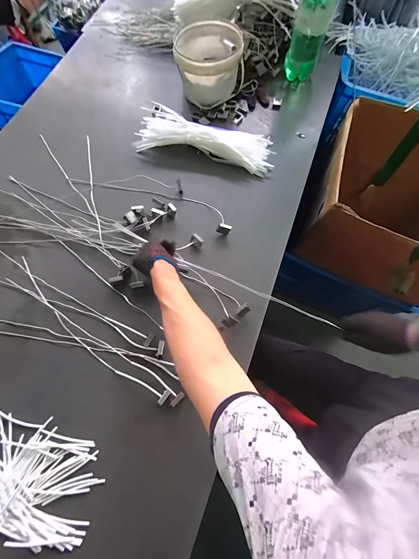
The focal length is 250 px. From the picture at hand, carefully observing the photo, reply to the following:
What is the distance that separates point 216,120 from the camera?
0.82 m

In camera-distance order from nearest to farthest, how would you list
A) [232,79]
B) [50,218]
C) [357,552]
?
[357,552]
[50,218]
[232,79]

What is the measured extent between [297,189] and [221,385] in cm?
64.9

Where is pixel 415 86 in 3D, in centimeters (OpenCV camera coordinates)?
(72.8, -68.2, 89.1)

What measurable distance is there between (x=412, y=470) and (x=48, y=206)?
0.92m

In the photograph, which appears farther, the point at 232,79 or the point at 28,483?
the point at 232,79

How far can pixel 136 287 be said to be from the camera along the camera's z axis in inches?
23.58

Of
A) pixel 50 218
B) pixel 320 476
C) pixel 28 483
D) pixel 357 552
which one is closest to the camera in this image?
pixel 357 552

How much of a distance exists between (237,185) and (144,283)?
40.0cm

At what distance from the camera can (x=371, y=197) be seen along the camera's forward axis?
1.13 metres

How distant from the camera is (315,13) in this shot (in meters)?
0.71

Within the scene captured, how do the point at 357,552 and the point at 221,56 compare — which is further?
the point at 221,56

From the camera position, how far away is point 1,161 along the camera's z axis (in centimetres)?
80.6

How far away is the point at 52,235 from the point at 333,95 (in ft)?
3.64

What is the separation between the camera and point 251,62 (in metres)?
0.86

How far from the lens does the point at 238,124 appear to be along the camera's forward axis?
0.82 metres

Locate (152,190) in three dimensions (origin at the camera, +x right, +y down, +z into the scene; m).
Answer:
(-0.167, -0.259, 0.726)

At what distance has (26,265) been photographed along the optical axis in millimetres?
648

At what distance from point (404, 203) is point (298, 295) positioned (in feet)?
2.03

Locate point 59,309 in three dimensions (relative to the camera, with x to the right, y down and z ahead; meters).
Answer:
(-0.364, 0.074, 0.599)

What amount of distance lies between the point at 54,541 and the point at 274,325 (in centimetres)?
104.8

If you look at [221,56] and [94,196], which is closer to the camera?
[94,196]

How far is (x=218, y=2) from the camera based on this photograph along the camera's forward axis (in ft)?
2.82
